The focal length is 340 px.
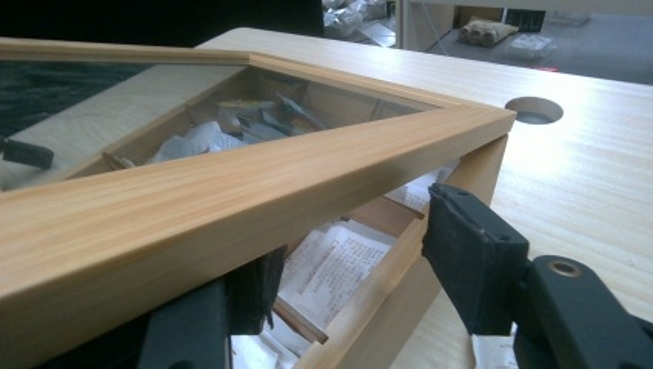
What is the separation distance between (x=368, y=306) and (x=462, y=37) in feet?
6.79

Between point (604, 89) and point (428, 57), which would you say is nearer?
point (604, 89)

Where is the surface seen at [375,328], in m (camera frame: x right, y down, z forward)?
(0.019, 0.057, 0.132)

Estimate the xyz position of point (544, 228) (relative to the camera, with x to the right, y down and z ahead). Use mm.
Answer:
(149, 30, 227)

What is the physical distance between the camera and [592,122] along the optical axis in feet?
0.98

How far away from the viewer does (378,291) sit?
0.13 metres

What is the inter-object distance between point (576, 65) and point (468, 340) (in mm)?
1805

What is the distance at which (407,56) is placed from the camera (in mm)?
444

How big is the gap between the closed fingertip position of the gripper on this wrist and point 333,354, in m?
0.05

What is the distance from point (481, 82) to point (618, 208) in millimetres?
195

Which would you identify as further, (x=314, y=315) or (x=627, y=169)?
(x=627, y=169)

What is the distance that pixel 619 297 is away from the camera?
188 mm

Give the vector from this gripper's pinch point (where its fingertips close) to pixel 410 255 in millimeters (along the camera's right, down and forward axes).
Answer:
(27, 24, 28)

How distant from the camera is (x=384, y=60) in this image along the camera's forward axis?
443mm

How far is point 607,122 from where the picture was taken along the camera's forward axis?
29.5 cm

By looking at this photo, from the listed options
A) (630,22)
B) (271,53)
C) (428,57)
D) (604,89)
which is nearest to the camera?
(604,89)

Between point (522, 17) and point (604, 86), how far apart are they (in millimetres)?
1816

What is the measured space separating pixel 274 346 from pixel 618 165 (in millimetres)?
287

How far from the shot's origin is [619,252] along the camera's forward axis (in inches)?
8.14

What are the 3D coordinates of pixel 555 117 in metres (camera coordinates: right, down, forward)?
(0.222, -0.065, 0.322)

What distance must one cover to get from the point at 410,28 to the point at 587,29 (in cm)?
97.1

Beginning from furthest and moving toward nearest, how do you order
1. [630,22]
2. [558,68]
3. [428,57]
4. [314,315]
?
[630,22]
[558,68]
[428,57]
[314,315]

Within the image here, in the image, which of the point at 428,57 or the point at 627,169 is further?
the point at 428,57

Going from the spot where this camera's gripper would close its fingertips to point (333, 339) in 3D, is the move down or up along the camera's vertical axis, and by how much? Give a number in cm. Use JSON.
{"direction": "down", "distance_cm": 4.9}

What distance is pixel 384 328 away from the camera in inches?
5.57

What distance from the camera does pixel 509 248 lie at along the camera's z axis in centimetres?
6.8

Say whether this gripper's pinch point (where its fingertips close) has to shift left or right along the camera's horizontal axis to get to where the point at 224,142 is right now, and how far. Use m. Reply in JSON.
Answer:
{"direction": "left", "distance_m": 0.075}
